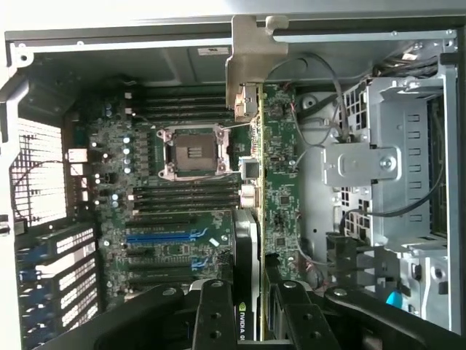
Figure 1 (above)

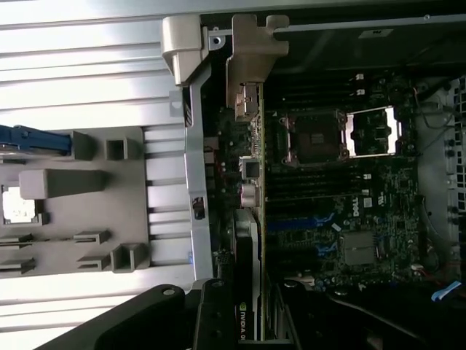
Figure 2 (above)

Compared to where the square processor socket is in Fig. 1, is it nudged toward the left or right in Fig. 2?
right
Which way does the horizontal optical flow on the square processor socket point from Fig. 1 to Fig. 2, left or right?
right
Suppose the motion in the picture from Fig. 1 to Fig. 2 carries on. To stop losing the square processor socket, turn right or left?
right
